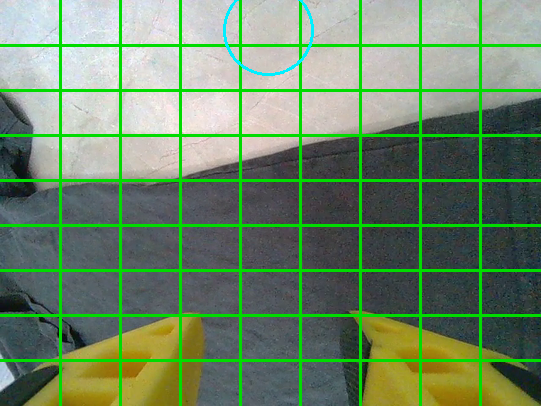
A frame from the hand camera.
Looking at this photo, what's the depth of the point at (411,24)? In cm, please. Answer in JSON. {"estimate_cm": 14.0}
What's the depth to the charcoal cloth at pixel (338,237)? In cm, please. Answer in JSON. {"estimate_cm": 18.3}
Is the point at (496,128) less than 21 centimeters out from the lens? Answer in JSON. {"estimate": true}
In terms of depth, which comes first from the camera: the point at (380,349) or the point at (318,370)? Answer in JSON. {"estimate": "point at (380,349)"}
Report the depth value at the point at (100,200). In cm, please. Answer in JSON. {"estimate_cm": 27.9}
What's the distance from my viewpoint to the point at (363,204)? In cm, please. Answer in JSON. {"estimate_cm": 17.1}
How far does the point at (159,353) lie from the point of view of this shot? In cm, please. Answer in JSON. {"estimate_cm": 6.7}
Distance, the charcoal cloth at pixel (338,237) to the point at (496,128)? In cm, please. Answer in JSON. {"estimate_cm": 8.8}
